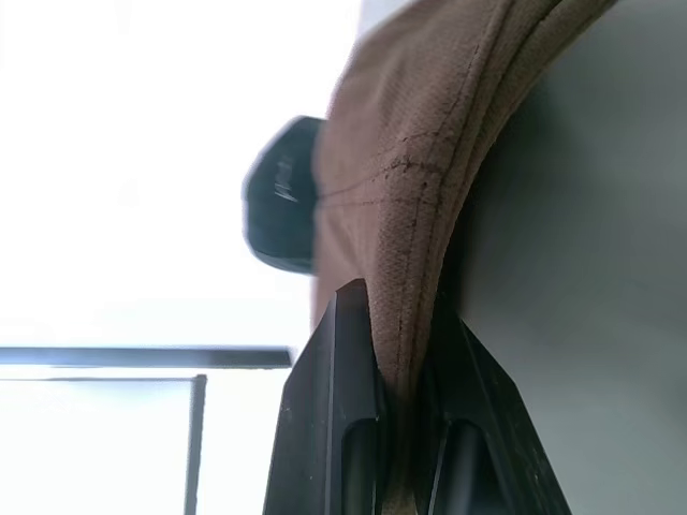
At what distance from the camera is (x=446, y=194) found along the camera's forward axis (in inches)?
2.47

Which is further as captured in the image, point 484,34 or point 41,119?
point 41,119

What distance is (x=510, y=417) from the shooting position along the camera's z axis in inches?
2.38

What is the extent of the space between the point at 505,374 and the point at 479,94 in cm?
4.2

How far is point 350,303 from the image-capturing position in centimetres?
7.5

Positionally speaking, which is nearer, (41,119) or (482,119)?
(482,119)

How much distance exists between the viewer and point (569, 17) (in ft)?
0.205

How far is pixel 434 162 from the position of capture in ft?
0.203

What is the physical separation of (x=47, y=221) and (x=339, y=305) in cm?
104.4

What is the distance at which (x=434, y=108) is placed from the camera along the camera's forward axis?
0.207 ft

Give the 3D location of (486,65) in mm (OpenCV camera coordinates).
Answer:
(21, -28, 62)

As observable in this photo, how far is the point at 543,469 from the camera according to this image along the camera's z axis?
0.057 meters

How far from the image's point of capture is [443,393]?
61 mm

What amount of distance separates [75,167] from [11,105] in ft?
0.460

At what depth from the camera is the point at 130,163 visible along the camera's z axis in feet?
2.748

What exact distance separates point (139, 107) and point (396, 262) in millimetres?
851

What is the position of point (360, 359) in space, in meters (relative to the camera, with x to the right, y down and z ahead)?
(0.002, 0.015, 0.063)

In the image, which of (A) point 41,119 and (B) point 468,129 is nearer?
(B) point 468,129

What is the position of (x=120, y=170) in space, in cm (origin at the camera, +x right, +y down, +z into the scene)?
(-44.7, -18.0, 84.3)

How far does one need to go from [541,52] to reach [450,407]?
5.5 cm
